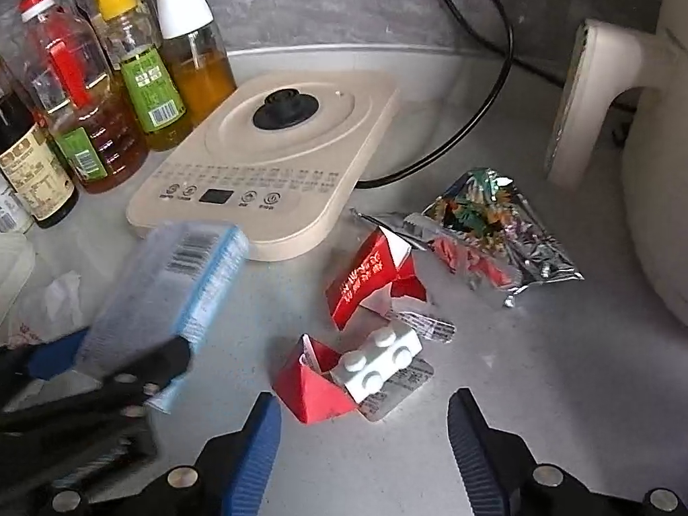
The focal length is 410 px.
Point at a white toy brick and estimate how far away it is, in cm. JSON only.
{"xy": [390, 348], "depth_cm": 18.6}
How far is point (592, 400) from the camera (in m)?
0.18
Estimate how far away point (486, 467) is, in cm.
8.0
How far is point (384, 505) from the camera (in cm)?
16.5
